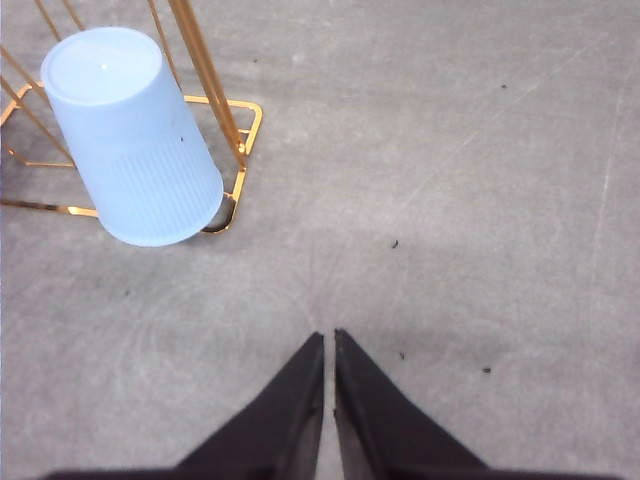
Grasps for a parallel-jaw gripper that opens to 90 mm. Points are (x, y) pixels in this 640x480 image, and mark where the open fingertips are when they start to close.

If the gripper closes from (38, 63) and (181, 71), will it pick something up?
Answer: No

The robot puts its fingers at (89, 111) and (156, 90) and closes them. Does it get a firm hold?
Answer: No

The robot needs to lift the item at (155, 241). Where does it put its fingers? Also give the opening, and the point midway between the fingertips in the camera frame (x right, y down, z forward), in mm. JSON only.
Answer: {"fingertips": [[47, 105], [204, 120]], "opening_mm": 89, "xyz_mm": [-108, -67, 241]}

